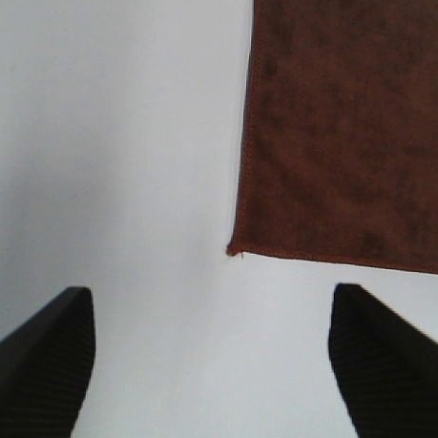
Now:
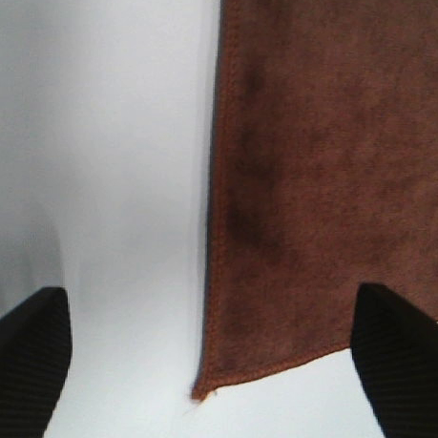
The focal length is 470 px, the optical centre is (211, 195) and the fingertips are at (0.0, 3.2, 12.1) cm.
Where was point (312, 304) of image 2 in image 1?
[310, 218]
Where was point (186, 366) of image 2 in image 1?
[224, 232]
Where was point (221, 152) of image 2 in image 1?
[251, 102]
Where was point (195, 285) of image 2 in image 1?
[232, 176]
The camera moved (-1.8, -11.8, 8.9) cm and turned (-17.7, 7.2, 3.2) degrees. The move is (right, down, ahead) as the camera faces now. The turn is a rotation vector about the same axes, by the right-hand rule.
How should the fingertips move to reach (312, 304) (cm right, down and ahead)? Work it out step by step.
Match in image 1: (310, 218)
Lens distortion: small
Corrected for the turn = (310, 218) rotated by (17.7, -7.2, -3.2) degrees = (249, 67)
Parallax in y = 67 - 304 = -237 px
Pixels from centre = 67 - 195 = -128 px
Depth = (focal length * move down - pixels from centre * move ahead) / parallax = (470 * (-11.8) - (-128) * 8.9) / (-237) = (-5546 - (-1139.2)) / (-237) = -4406.8 / (-237) = 18.6 cm
Right of the camera = (x - centre x) * depth / focal length = (312 - 211) * 18.6 / 470 = 4.0 cm
Down from the camera = (y - centre y) * depth / focal length = (304 - 195) * 18.6 / 470 = 4.3 cm
Offset = (right, down, depth) - fingertips = (4.0, 4.3, 18.6) - (0.0, 3.2, 12.1) = (4.0, 1.1, 6.5) cm
Would the fingertips close on that exact spot? no
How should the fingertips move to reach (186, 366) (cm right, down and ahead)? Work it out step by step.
Match in image 1: (224, 232)
Lens distortion: small
Corrected for the turn = (224, 232) rotated by (17.7, -7.2, -3.2) degrees = (162, 85)
Parallax in y = 85 - 366 = -281 px
Pixels from centre = 85 - 195 = -110 px
Depth = (focal length * move down - pixels from centre * move ahead) / parallax = (470 * (-11.8) - (-110) * 8.9) / (-281) = (-5546 - (-979)) / (-281) = -4567 / (-281) = 16.3 cm
Right of the camera = (x - centre x) * depth / focal length = (186 - 211) * 16.3 / 470 = -0.9 cm
Down from the camera = (y - centre y) * depth / focal length = (366 - 195) * 16.3 / 470 = 5.9 cm
Offset = (right, down, depth) - fingertips = (-0.9, 5.9, 16.3) - (0.0, 3.2, 12.1) = (-0.9, 2.7, 4.2) cm
Would the fingertips close on that exact spot? no
